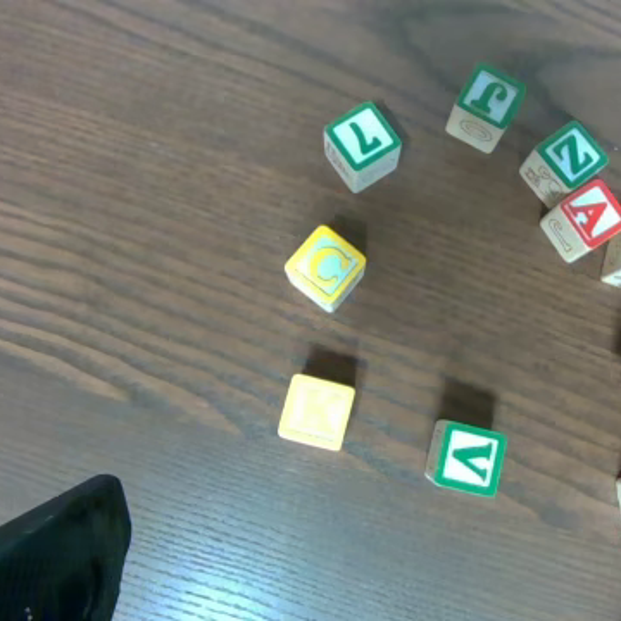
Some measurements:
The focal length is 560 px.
Query: how far is the yellow-faced cube at 326,266 in front of gripper along the direction its pointing
Give it in inches. No need to be exact.
Result: around 7 inches
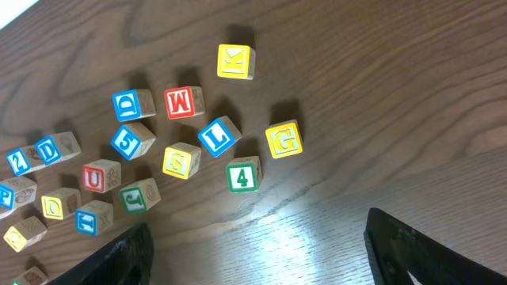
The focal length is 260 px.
Query: how far is the yellow-faced cube at 282,133 in front of gripper along the direction its pointing
Give it in inches. No need to be exact.
Result: around 6 inches
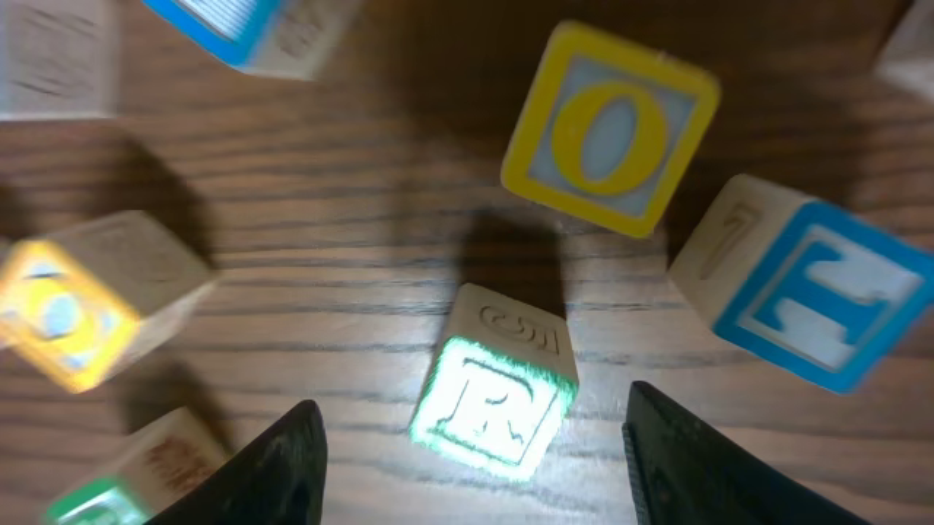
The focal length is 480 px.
Query: how far is the yellow-faced cube at 105,283 in front of gripper along the direction its pointing
Give it in inches. No need to be exact.
Result: around 1 inch
